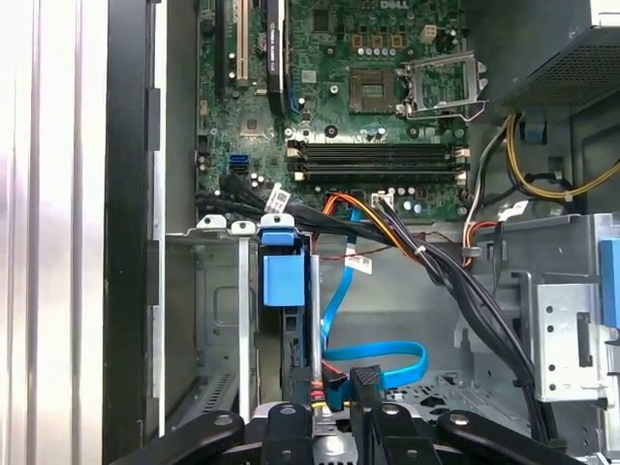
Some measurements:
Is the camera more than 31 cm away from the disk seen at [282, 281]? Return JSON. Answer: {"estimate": false}
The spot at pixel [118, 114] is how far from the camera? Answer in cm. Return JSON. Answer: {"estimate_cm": 18.3}
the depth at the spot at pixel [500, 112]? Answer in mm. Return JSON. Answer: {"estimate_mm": 340}
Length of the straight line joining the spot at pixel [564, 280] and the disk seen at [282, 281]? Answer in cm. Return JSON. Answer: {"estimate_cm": 16.7}
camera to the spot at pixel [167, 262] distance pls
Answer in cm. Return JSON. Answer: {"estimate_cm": 26.9}
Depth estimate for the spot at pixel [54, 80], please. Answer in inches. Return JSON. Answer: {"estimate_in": 14.1}
